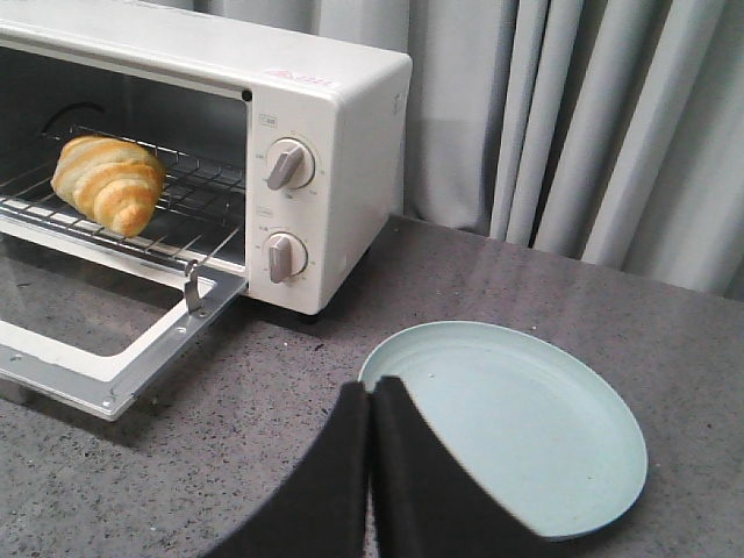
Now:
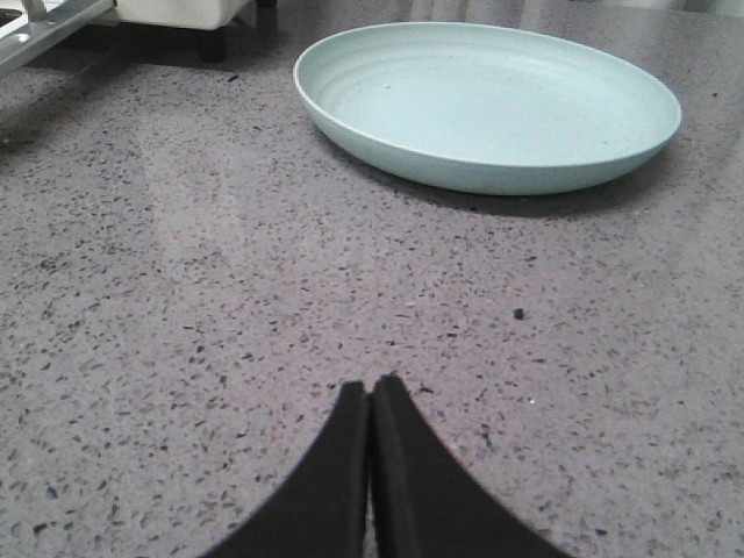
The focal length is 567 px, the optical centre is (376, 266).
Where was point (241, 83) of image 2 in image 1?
[323, 353]
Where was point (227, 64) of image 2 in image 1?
[317, 327]
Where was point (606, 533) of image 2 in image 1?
out of view
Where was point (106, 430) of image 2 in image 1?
out of view
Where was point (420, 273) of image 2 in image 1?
out of view
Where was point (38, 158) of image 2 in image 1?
[173, 425]
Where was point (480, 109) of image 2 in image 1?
[498, 418]
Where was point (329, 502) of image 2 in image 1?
on the gripper
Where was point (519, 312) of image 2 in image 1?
out of view
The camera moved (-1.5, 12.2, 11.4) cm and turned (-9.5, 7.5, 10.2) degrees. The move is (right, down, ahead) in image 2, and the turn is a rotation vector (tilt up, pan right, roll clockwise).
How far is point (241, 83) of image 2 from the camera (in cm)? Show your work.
Match in image 1: (323, 353)
Lens distortion: small
Corrected for the turn = (323, 353) rotated by (9.5, -7.5, -10.2) degrees = (256, 274)
Shift in y = 274 - 83 = 191 px
Pixels from centre = 274 - 266 = 8 px
Depth = (focal length × move down - pixels from centre × move ahead) / shift = (567 × 12.2 - 8 × 11.4) / 191 = (6917.4 - 91.2) / 191 = 6826.2 / 191 = 35.7 cm
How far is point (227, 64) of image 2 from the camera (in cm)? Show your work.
Match in image 1: (317, 327)
Lens distortion: small
Corrected for the turn = (317, 327) rotated by (9.5, -7.5, -10.2) degrees = (245, 250)
Shift in y = 250 - 64 = 186 px
Pixels from centre = 250 - 266 = -16 px
Depth = (focal length × move down - pixels from centre × move ahead) / shift = (567 × 12.2 - (-16) × 11.4) / 186 = (6917.4 - (-182.4)) / 186 = 7099.8 / 186 = 38.2 cm
